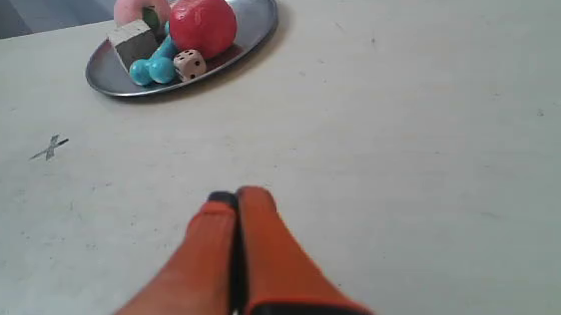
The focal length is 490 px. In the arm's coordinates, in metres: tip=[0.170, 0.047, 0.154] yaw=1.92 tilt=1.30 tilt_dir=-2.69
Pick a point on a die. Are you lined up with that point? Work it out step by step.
Die: pixel (189, 62)
Spot straight below the gripper: below the picture
Error right in the picture ≈ -0.113 m
Error up in the picture ≈ 0.377 m
Picture right, in the arm's axes = (cos(yaw), sin(yaw)) = (cos(1.92), sin(1.92)) = (-0.342, 0.940)
Picture up, in the arm's axes = (-sin(yaw), cos(yaw)) = (-0.940, -0.342)
Move = error right * picture right + error up * picture up = -0.113 * (-0.342, 0.940) + 0.377 * (-0.940, -0.342) = (-0.316, -0.235) m
New position = tip + move = (0.170, 0.047) + (-0.316, -0.235) = (-0.146, -0.188) m
Length of the move = sqrt((-0.316)^2 + (-0.235)^2) = 0.394 m
Lined up (within 0.02 m)? 0.394 >= 0.02, so no
